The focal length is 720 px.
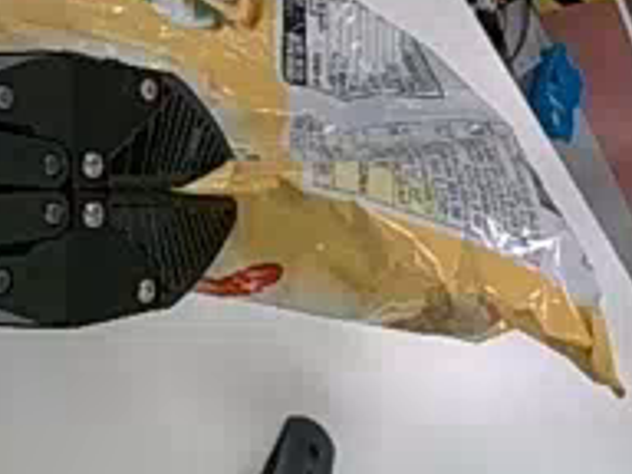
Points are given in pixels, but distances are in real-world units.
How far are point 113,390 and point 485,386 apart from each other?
1.179ft

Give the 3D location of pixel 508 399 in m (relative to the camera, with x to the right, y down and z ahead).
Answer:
(0.179, 0.152, 0.657)

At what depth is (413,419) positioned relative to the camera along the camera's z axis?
54.2cm

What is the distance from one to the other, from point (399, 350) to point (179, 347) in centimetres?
19.1

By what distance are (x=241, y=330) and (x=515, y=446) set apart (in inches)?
14.00

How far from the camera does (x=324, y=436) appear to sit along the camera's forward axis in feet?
1.50

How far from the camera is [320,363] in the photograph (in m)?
0.47

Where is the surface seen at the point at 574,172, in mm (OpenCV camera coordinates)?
(945, -233, 2507)

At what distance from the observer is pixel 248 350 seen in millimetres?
434

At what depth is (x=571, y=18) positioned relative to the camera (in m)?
2.67

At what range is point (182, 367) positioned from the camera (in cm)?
40.1

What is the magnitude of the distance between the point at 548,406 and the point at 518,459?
0.08 m

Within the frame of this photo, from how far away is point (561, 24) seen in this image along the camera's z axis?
2.60 metres

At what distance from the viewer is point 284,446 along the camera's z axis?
1.424 feet

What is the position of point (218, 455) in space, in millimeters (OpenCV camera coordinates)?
(-50, 118, 413)

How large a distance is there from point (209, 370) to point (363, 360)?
130 millimetres

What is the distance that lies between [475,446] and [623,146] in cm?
286.1

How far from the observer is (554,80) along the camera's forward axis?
2.31m
